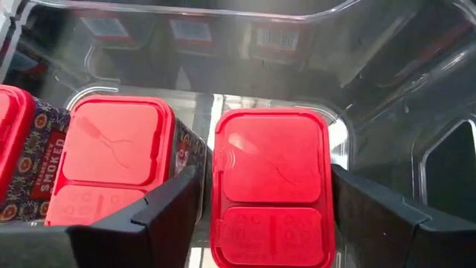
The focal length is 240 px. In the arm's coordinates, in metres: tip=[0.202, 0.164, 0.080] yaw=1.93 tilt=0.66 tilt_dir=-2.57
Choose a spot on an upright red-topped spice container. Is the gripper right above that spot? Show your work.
Upright red-topped spice container: pixel (272, 175)
Spot straight below the gripper: (262, 178)
Gap right in the picture ≈ 0.004 m
Gap up in the picture ≈ 0.000 m
Picture right, in the arm's axes = (cos(yaw), sin(yaw)) = (cos(1.93), sin(1.93)) = (-0.352, 0.936)
Picture up, in the arm's axes = (-sin(yaw), cos(yaw)) = (-0.936, -0.352)
Move = gap right * picture right + gap up * picture up = 0.004 * (-0.352, 0.936) + 0.000 * (-0.936, -0.352) = (-0.001, 0.004) m
Goal = tip + move = (0.202, 0.164) + (-0.001, 0.004) = (0.201, 0.168) m
Length of the move = sqrt((-0.001)^2 + 0.004^2) = 0.004 m
Lined up (within 0.02 m)? 0.004 < 0.02, so yes
